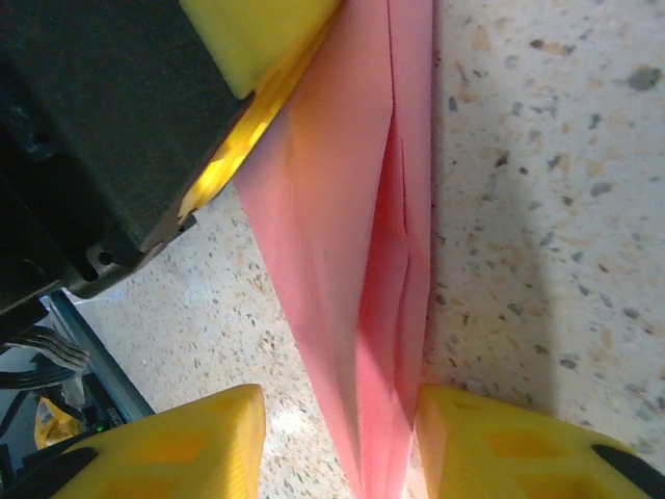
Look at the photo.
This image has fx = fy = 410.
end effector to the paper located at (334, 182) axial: 0.03 metres
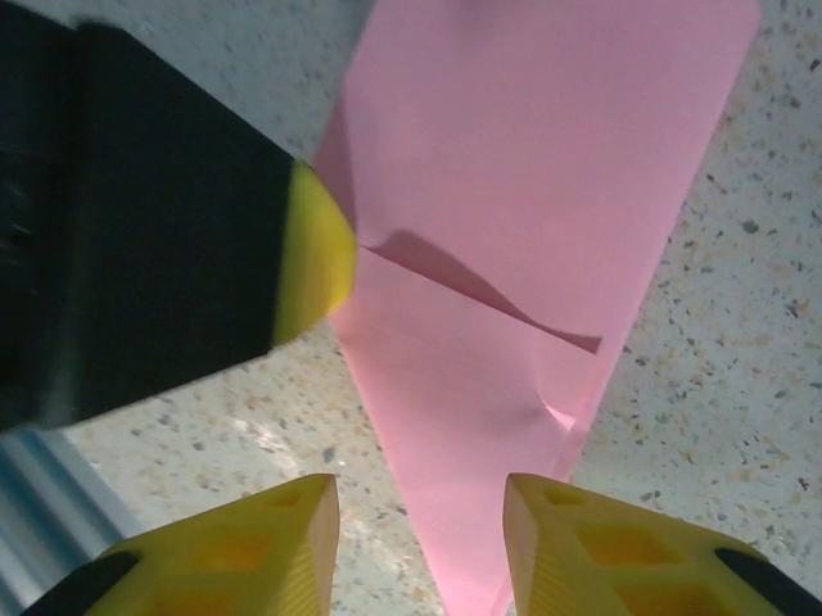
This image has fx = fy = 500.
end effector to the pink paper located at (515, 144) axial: 0.09 metres
